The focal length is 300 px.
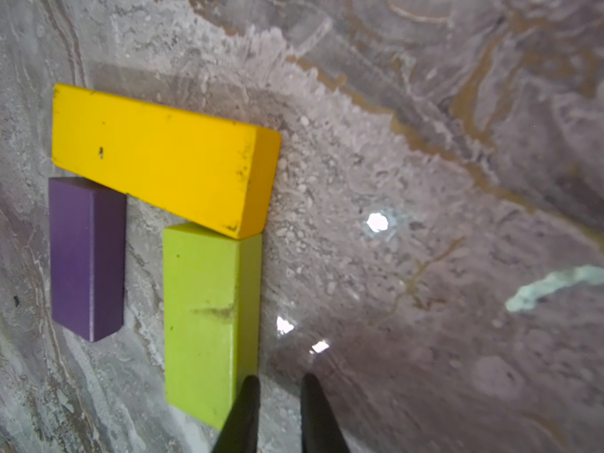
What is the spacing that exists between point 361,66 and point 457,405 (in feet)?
0.285

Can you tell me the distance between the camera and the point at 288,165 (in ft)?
0.297

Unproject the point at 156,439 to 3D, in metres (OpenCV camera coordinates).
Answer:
(-0.068, 0.092, 0.133)

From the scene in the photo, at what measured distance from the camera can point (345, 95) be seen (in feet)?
0.269

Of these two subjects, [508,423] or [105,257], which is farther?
[105,257]

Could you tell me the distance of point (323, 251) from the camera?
90mm

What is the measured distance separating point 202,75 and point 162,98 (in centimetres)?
1.9

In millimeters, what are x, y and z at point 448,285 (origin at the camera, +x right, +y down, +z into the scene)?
(37, 14, 79)

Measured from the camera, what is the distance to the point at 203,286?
0.090 meters

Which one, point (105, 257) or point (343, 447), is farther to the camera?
point (105, 257)

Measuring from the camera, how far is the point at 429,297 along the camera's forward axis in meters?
0.082

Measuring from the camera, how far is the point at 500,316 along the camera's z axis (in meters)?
0.076

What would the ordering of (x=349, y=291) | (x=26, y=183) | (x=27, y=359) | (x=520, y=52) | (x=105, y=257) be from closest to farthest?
(x=520, y=52) < (x=349, y=291) < (x=105, y=257) < (x=26, y=183) < (x=27, y=359)

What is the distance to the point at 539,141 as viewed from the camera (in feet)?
0.226

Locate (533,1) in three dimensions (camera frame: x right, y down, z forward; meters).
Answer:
(0.048, -0.044, 0.066)

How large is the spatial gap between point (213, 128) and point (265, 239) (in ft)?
0.118

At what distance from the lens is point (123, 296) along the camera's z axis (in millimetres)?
128

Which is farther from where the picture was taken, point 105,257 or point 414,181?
point 105,257

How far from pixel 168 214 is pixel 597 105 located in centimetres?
12.2

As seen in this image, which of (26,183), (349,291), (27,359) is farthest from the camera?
(27,359)

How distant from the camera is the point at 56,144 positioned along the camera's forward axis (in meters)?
0.107

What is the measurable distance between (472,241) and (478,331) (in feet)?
0.070

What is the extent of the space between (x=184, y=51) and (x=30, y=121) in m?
0.103
